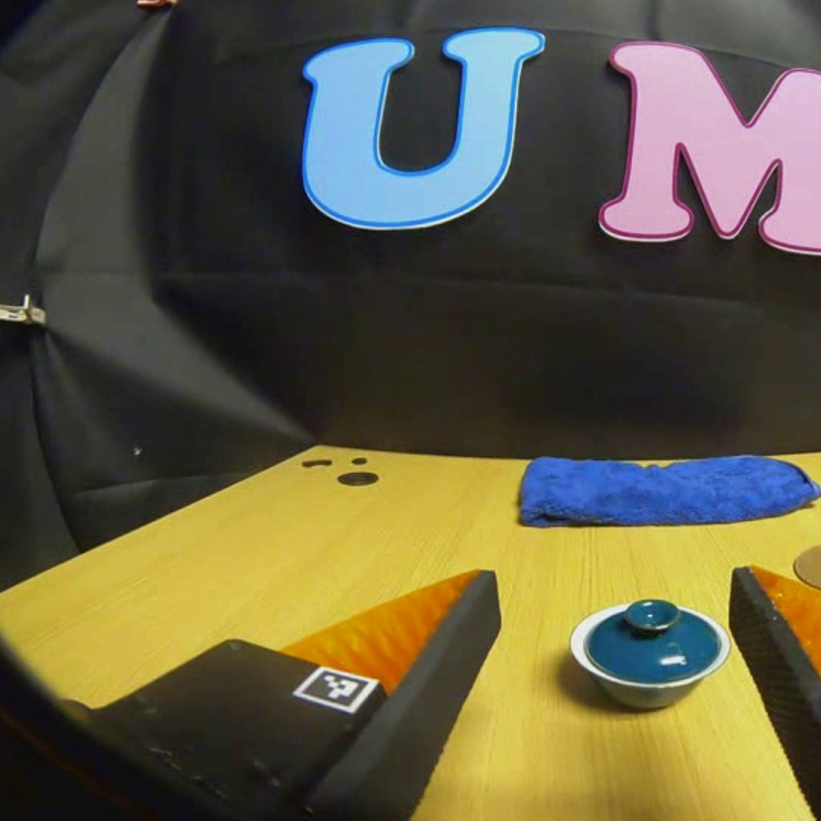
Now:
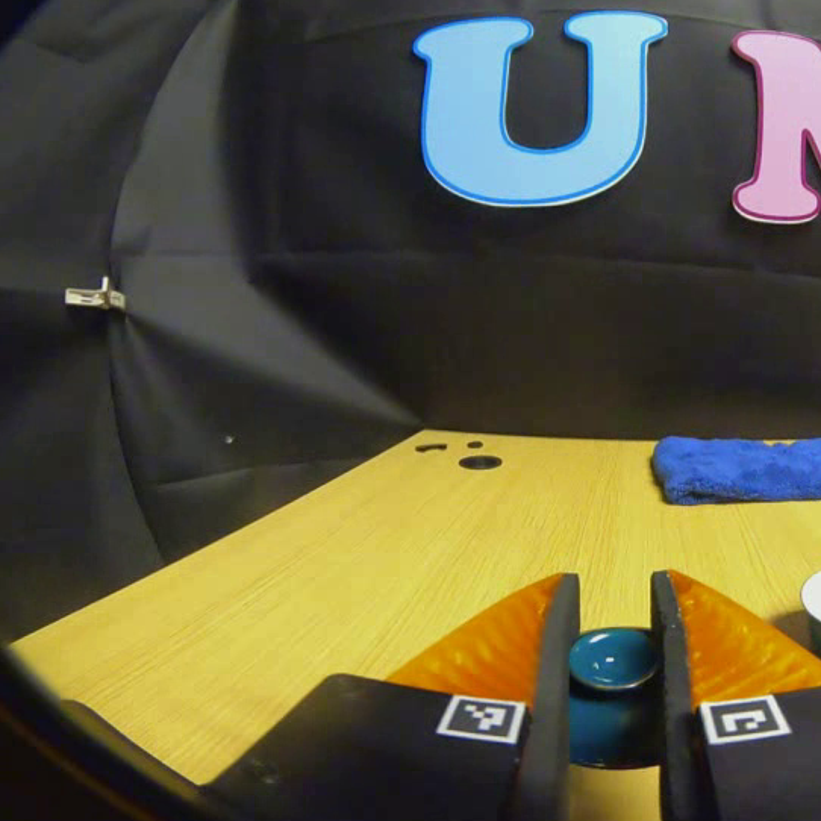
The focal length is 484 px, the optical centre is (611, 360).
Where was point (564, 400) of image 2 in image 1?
[438, 419]
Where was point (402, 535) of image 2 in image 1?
[266, 549]
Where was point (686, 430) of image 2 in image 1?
[561, 451]
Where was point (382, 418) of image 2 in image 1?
[278, 434]
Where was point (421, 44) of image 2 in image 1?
[310, 67]
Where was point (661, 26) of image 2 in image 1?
[538, 42]
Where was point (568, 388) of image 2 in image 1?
[441, 407]
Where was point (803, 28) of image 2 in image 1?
[690, 37]
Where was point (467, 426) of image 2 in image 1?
[357, 443]
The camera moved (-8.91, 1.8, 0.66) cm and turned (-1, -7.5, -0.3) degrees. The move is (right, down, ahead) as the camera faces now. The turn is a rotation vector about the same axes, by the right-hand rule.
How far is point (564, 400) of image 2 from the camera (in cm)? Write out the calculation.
Match in image 1: (438, 419)
Lens distortion: too large to triangulate
Depth by eye ≈ 64.8 cm
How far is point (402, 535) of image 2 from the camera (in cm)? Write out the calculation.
Match in image 1: (266, 549)
Lens distortion: too large to triangulate
Depth by eye ≈ 35.2 cm
